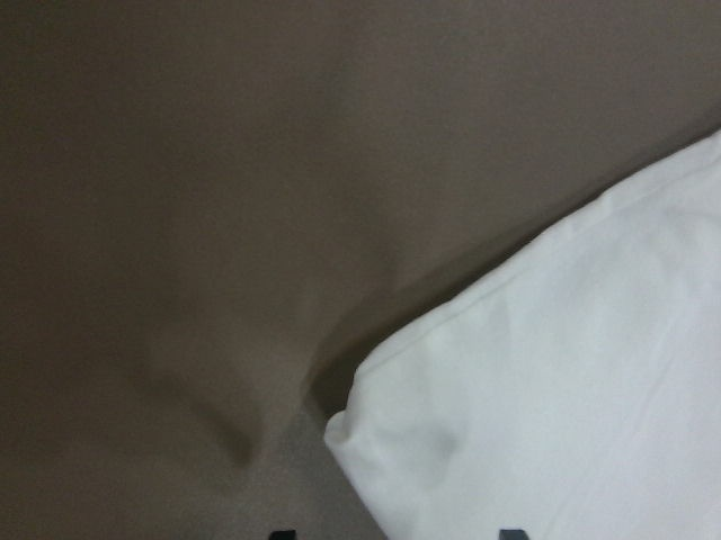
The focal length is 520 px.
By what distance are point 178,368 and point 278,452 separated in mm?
43

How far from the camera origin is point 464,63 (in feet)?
0.515

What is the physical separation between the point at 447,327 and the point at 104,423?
0.341 feet

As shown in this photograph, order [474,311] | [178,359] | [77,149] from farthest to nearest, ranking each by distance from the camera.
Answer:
1. [474,311]
2. [178,359]
3. [77,149]

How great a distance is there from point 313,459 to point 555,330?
9.3 cm

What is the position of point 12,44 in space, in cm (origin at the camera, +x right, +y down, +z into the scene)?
(-7.9, -5.2, 11.7)

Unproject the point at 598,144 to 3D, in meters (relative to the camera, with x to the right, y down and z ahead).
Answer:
(0.082, -0.045, 0.182)

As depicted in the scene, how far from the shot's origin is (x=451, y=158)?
0.163 metres

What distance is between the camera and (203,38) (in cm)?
13.1

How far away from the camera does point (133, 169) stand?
0.132 m

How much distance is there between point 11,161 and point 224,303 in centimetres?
6.1

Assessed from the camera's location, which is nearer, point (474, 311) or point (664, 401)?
point (474, 311)

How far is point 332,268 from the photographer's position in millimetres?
157

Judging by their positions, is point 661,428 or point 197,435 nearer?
point 197,435

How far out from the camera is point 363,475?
16.6 centimetres

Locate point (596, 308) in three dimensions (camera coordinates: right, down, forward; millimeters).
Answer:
(84, 13, 186)

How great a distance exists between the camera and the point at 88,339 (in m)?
0.138

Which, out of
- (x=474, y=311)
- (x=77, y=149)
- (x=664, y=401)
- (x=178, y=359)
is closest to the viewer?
(x=77, y=149)

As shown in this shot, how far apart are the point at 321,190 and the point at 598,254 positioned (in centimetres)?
10.3

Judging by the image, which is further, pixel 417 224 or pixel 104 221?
pixel 417 224

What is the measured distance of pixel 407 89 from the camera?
0.153m

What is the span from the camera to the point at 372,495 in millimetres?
168

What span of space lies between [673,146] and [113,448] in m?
0.214
